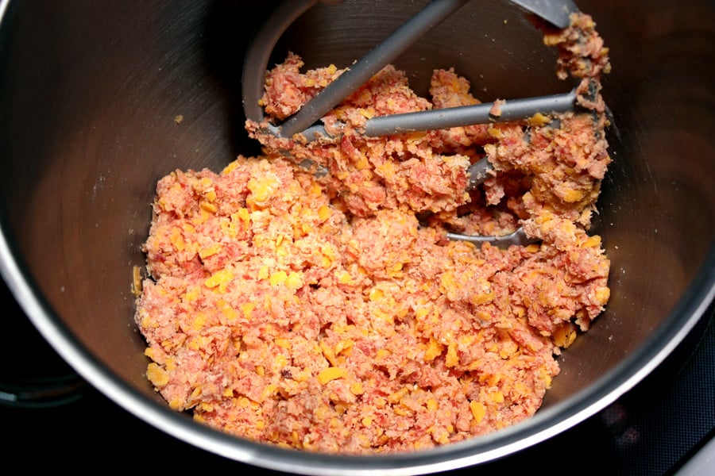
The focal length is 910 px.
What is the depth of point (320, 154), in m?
0.308
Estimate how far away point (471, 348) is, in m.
0.294
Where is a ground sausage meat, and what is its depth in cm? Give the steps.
Location: (380, 268)
Endpoints: (148, 354), (602, 176)
Size in the image = √((602 - 148)² + (354 - 176)²) = 488 px
Real size ≈ 16.0 cm
Depth = focal length · real size / size in the image = 910 · 16.0 / 488 = 29.8 cm
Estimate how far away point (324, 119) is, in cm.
30.2
